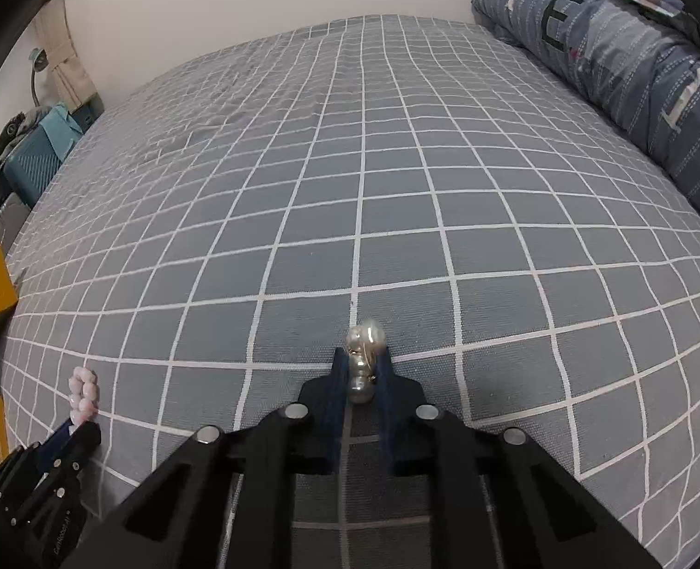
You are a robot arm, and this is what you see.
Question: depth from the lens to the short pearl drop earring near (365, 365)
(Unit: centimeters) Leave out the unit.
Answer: 11.1

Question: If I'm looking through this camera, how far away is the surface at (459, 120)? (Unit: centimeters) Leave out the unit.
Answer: 25.6

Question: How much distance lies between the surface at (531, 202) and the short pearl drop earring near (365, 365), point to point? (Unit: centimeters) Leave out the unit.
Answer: 16.3

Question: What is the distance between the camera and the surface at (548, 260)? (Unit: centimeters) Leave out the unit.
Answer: 13.6

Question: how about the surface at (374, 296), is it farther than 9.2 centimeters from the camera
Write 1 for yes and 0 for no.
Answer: 1

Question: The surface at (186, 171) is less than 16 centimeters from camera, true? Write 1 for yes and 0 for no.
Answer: 0

